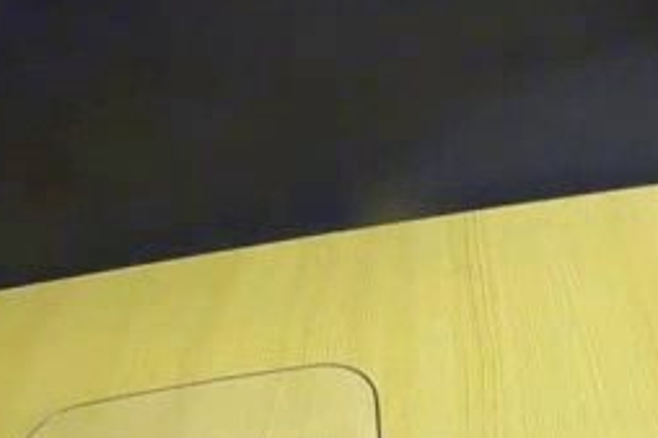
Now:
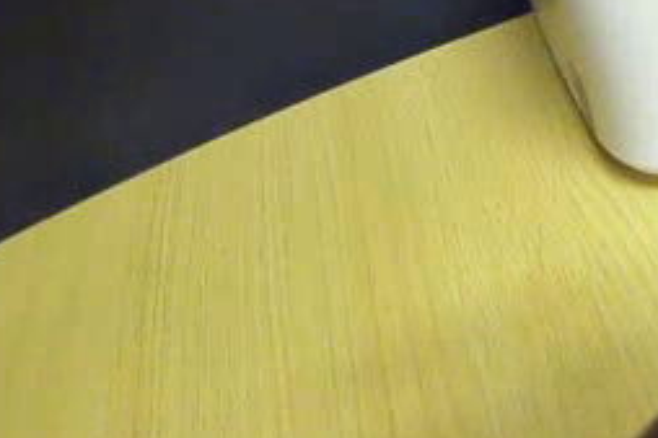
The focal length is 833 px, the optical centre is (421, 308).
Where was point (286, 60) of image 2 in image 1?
[580, 164]
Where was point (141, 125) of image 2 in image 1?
[470, 180]
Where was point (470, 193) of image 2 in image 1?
out of view
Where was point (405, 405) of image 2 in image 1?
out of view
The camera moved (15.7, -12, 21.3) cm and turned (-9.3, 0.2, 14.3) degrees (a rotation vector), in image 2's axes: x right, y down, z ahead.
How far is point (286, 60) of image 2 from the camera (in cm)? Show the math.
Match in image 1: (580, 164)
Lens distortion: too large to triangulate
Depth ≈ 44.8 cm
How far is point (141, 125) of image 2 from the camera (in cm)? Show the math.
Match in image 1: (470, 180)
Lens distortion: too large to triangulate
Depth ≈ 45.8 cm
